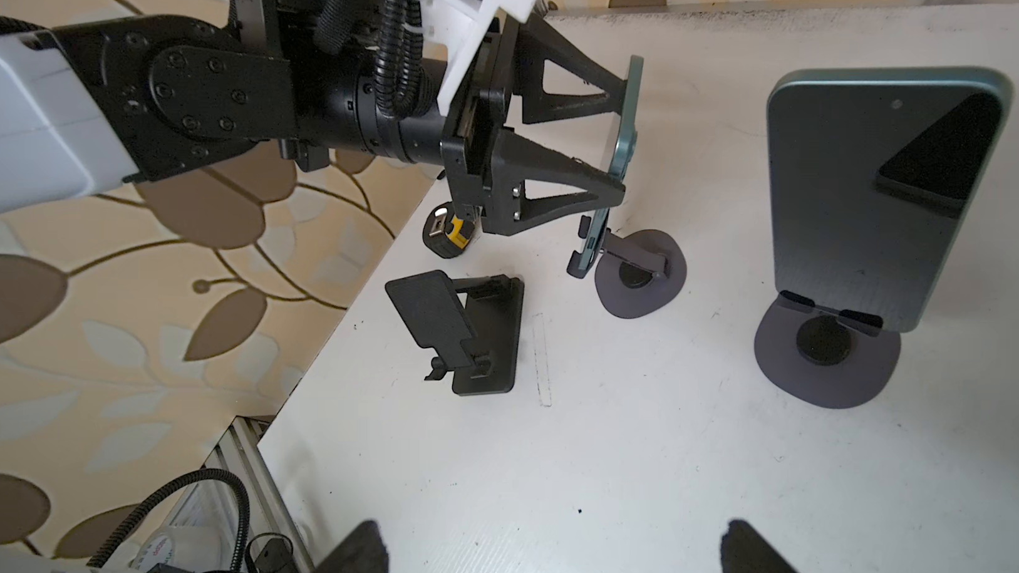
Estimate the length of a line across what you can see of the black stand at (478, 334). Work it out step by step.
Actual size ≈ 10.5 cm
Endpoints: (408, 330), (518, 337)
Apparent size = sqrt((518 - 408)^2 + (337 - 330)^2) = 110 px
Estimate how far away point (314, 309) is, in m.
0.62
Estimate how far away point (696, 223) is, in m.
0.38
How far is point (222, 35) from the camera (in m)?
0.20
